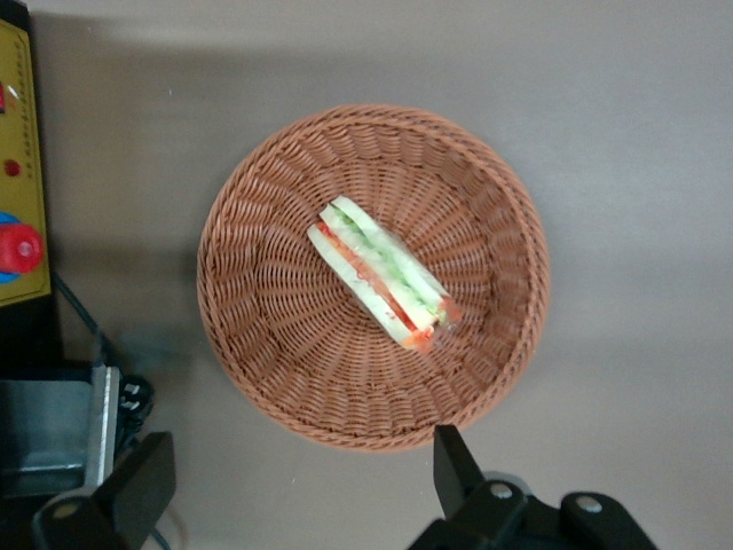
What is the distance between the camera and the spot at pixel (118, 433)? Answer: About 16.8 inches
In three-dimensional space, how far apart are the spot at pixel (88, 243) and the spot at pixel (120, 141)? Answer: About 4.1 inches
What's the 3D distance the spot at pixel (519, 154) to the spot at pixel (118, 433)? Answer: About 18.2 inches
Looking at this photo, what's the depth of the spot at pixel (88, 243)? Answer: About 17.0 inches
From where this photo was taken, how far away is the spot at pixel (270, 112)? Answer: About 15.9 inches
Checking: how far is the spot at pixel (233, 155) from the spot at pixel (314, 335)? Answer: About 7.2 inches
